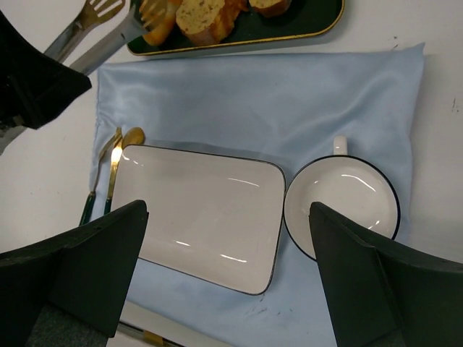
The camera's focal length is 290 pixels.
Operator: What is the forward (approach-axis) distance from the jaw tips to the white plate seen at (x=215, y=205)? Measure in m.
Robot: about 0.114 meters
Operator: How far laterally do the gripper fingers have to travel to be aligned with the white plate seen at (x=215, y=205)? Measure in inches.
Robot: left by 0.9 inches
